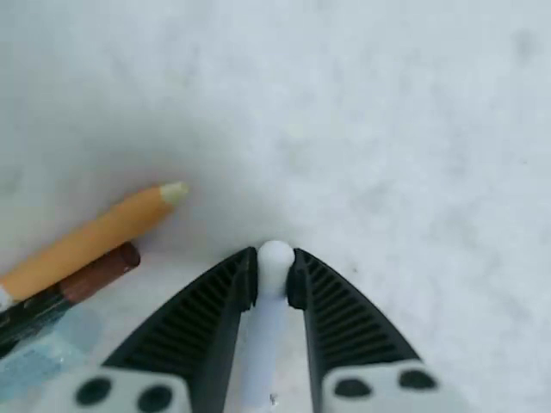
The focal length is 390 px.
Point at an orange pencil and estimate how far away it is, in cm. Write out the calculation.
Position in the image: (133, 217)
Edges: (81, 227), (98, 257)
Size in the image = √((98 - 81)² + (257 - 227)²) = 34 px
Actual size ≈ 1.1 cm
Depth = focal length × actual size / size in the image = 390 × 1.1 / 34 = 12.6 cm
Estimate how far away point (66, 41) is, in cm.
9.8
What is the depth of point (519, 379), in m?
0.17
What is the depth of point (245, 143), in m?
0.11
